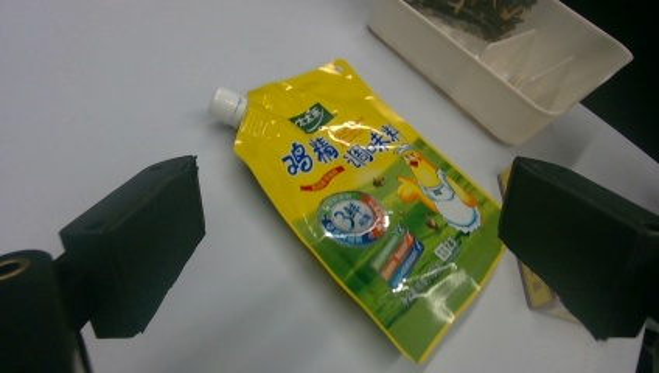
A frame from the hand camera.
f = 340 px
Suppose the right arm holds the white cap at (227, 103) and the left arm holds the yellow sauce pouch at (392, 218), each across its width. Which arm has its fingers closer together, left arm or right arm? Right arm.
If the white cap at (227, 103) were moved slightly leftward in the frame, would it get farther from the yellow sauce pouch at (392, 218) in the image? Yes.
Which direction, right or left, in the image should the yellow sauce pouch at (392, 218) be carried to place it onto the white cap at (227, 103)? Left.
